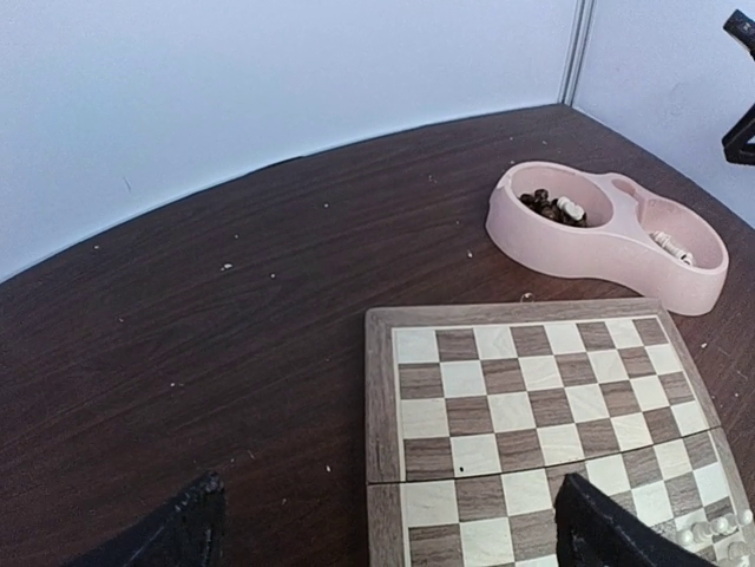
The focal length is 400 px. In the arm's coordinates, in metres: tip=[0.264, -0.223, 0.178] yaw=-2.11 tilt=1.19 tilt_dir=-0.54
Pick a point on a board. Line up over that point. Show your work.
Board: pixel (493, 401)
Spot straight below the gripper: (389, 557)
Offset right in the image ~ 0.072 m
Offset up in the image ~ 0.105 m
Image right, in the arm's axes = (cos(yaw), sin(yaw)) = (cos(-2.11), sin(-2.11)) = (-0.513, -0.858)
Image up, in the arm's axes = (-sin(yaw), cos(yaw)) = (0.858, -0.513)
Move = offset right * image right + offset up * image up = 0.072 * (-0.513, -0.858) + 0.105 * (0.858, -0.513) = (0.053, -0.116) m
Goal = tip + move = (0.264, -0.223) + (0.053, -0.116) = (0.317, -0.339) m
Distance to move = sqrt(0.053**2 + (-0.116)**2) = 0.128 m
Lined up already (within 0.02 m)? 0.128 >= 0.02, so no
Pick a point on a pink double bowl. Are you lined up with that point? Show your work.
Pink double bowl: pixel (617, 251)
Spot straight below the gripper: (389, 557)
Offset right in the image ~ 0.231 m
Offset up in the image ~ 0.256 m
Image right, in the arm's axes = (cos(yaw), sin(yaw)) = (cos(-2.11), sin(-2.11)) = (-0.513, -0.858)
Image up, in the arm's axes = (-sin(yaw), cos(yaw)) = (0.858, -0.513)
Move = offset right * image right + offset up * image up = 0.231 * (-0.513, -0.858) + 0.256 * (0.858, -0.513) = (0.101, -0.330) m
Goal = tip + move = (0.264, -0.223) + (0.101, -0.330) = (0.365, -0.553) m
Distance to move = sqrt(0.101**2 + (-0.330)**2) = 0.345 m
Lined up (within 0.02 m)? 0.345 >= 0.02, so no
